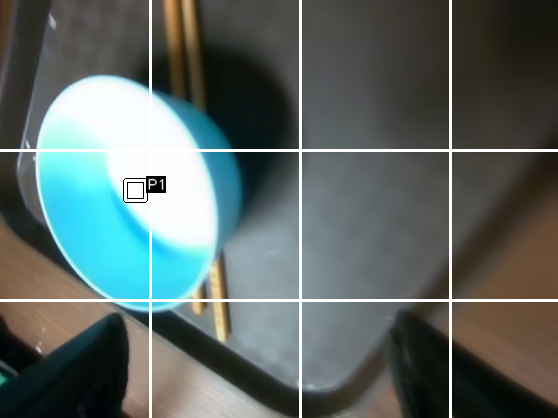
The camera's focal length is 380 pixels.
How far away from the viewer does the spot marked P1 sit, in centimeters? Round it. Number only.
24

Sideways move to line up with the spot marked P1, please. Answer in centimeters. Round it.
8 left

